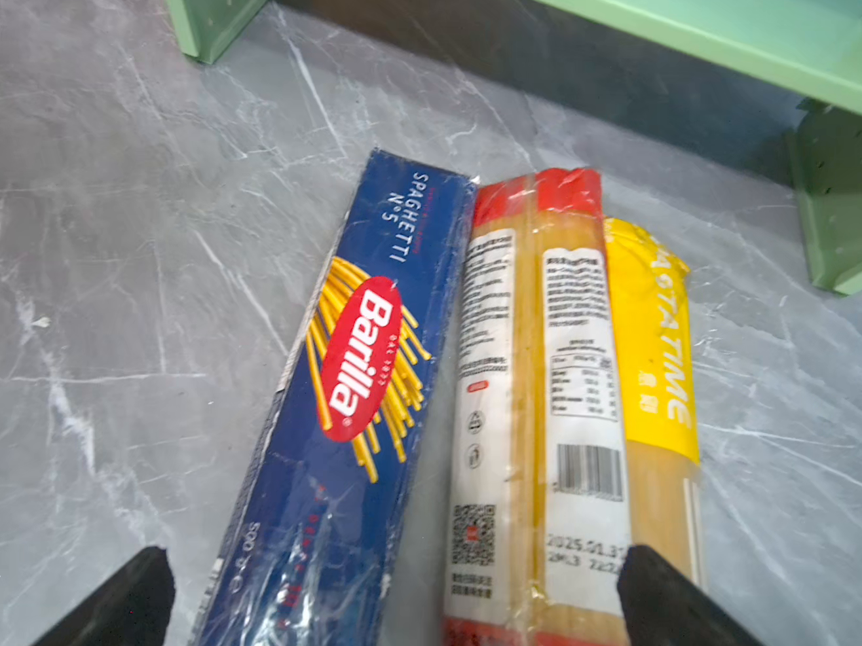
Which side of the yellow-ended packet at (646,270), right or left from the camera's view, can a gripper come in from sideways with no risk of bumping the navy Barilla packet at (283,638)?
Right
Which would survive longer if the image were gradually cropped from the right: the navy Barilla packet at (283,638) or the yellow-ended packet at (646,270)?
The navy Barilla packet
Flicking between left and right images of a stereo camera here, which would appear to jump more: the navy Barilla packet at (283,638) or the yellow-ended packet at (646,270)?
The navy Barilla packet
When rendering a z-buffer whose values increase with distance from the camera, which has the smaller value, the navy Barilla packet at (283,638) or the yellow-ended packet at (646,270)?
The navy Barilla packet
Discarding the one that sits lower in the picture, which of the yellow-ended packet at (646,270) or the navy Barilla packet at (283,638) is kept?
The yellow-ended packet
